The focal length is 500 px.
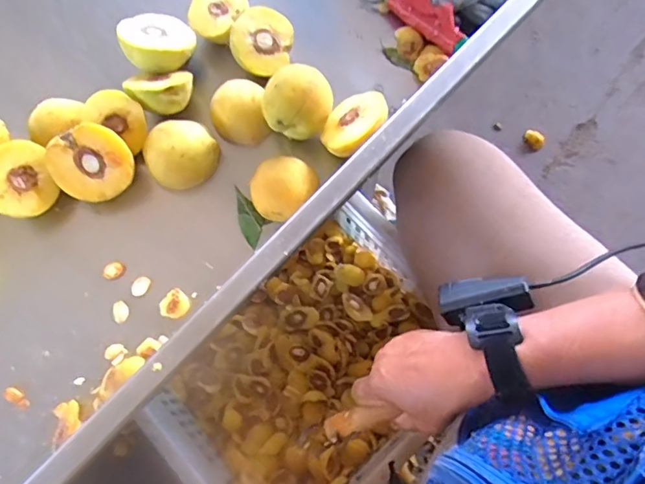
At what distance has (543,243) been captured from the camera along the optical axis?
0.44 metres

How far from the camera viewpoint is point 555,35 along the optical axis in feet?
3.23

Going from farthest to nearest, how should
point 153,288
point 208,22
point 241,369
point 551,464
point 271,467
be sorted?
1. point 241,369
2. point 271,467
3. point 208,22
4. point 153,288
5. point 551,464

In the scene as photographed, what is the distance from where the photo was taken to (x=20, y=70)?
0.51 m

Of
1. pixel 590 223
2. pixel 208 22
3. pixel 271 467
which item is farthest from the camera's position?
pixel 590 223

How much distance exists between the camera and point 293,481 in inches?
22.64

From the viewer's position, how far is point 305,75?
0.44 m

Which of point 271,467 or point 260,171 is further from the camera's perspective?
point 271,467

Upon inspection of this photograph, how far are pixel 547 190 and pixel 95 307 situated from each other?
2.623 ft

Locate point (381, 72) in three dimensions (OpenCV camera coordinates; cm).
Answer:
(6.0, -17.3, 50.9)

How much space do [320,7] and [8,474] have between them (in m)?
0.52

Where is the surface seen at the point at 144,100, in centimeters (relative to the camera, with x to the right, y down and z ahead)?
(-16.1, -12.8, 45.3)

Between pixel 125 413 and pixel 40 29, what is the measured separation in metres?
0.40

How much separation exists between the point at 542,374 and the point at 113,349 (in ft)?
1.11

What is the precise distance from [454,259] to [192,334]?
237 millimetres

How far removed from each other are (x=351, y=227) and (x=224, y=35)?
29.0 centimetres

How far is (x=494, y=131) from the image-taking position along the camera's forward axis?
941 millimetres

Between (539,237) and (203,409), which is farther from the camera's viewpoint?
(203,409)

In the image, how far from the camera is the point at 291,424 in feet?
1.99

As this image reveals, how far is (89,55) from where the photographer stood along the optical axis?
51.3 cm

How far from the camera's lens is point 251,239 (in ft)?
1.50

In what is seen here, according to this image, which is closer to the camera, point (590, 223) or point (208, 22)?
point (208, 22)

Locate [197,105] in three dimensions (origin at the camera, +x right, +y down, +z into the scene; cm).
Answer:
(-13.0, -14.2, 52.1)
